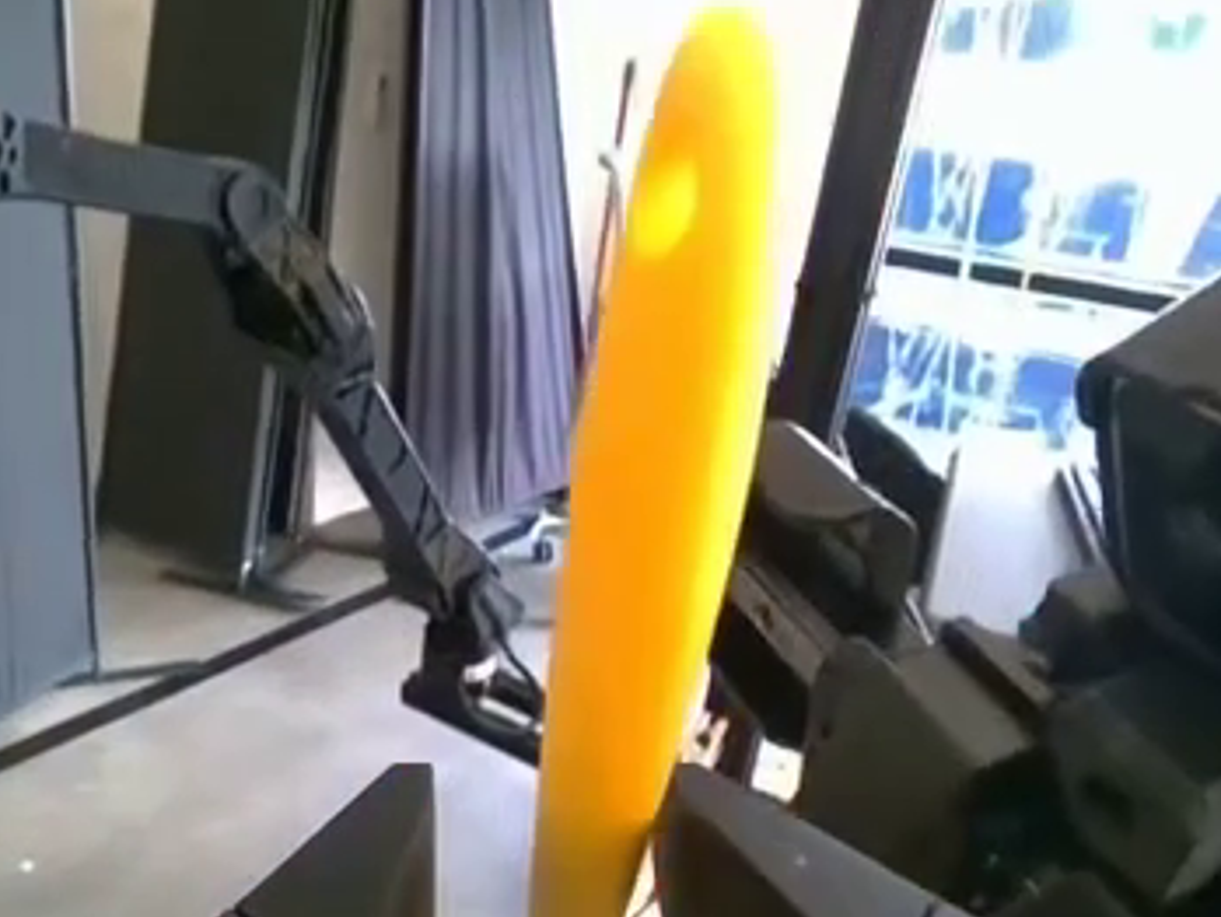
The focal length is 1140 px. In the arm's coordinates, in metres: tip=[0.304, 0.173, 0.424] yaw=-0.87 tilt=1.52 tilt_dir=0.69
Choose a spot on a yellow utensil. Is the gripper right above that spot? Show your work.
Yellow utensil: pixel (634, 579)
Going straight down, the gripper lands at: (553, 854)
Error right in the picture ≈ 0.000 m
Error up in the picture ≈ -0.011 m, after correcting for the viewing angle (in raw pixels, the point is above the landing spot)
Picture right, in the arm's axes = (cos(yaw), sin(yaw)) = (cos(-0.87), sin(-0.87)) = (0.645, -0.764)
Picture up, in the arm's axes = (-sin(yaw), cos(yaw)) = (0.764, 0.645)
Move = error right × picture right + error up × picture up = 0.000 × (0.645, -0.764) + (-0.011) × (0.764, 0.645) = (-0.008, -0.007) m
Goal = tip + move = (0.304, 0.173) + (-0.008, -0.007) = (0.296, 0.166) m
Length of the move = √((-0.008)² + (-0.007)²) = 0.011 m
Lined up (within 0.02 m)? 0.011 < 0.02, so yes
